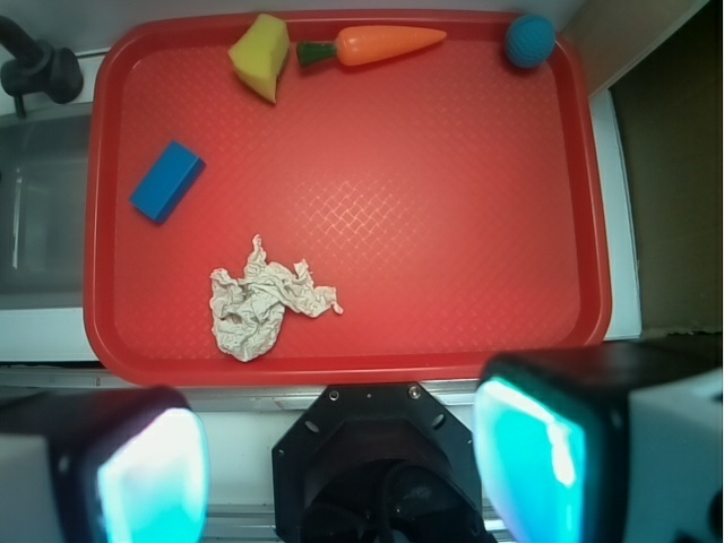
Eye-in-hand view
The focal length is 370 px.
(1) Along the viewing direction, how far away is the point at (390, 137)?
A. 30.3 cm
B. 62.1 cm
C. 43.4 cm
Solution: A.
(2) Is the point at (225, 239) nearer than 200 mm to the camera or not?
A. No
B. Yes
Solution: A.
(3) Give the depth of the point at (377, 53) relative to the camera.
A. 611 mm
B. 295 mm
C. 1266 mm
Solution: B.
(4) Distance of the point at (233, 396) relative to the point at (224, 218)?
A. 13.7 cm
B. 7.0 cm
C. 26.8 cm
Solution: A.
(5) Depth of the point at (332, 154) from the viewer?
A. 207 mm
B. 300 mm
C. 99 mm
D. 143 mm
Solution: B.
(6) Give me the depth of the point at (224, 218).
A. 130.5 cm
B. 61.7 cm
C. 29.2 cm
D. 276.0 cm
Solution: C.
